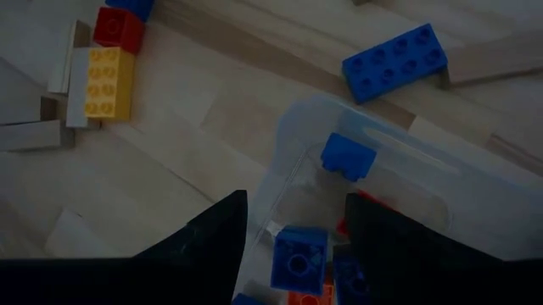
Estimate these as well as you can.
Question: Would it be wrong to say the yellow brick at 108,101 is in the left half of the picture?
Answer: no

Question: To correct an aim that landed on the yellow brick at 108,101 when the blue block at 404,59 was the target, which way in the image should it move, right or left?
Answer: right

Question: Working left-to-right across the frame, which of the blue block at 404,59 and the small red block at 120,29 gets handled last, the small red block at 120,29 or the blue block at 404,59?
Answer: the blue block

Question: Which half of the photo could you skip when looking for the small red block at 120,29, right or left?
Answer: right

